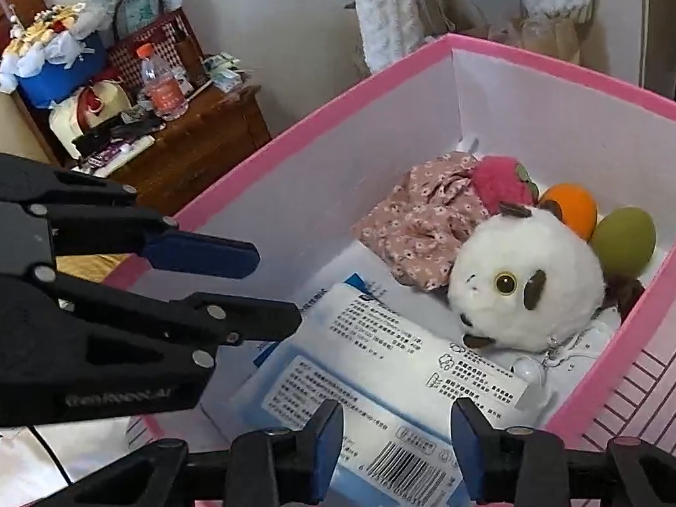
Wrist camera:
Question: To slide the tissue pack until it touches the white plush, which way, left or right, must the tissue pack be pushed as seen in the image? Format: JSON
Answer: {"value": "right"}

Question: Scanning the picture right to left like Arabic text, which would you reach first, the tissue pack or the white plush? Format: JSON
Answer: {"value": "the white plush"}

Question: With y measured downward from the top of the image, whose center has the higher y number, the tissue pack or the white plush? Format: JSON
Answer: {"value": "the tissue pack"}

